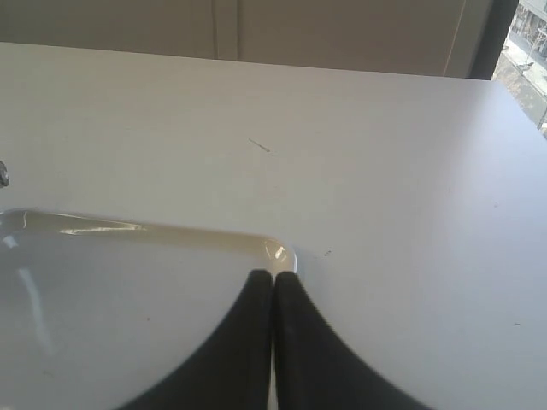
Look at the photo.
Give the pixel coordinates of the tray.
(129, 225)
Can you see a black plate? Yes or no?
No.
